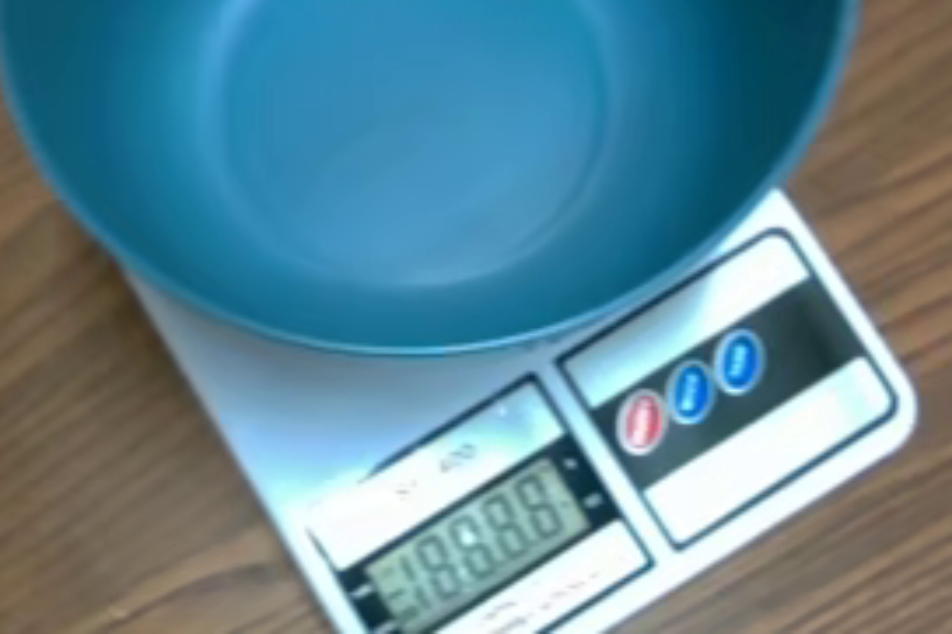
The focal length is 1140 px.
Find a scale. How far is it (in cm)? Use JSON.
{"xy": [509, 488], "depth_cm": 27.7}
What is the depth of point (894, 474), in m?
0.290
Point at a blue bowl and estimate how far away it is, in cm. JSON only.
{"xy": [421, 47], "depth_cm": 28.2}
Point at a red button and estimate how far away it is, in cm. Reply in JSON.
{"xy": [638, 408], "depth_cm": 27.9}
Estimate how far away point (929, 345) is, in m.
0.296
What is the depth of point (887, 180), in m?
0.307
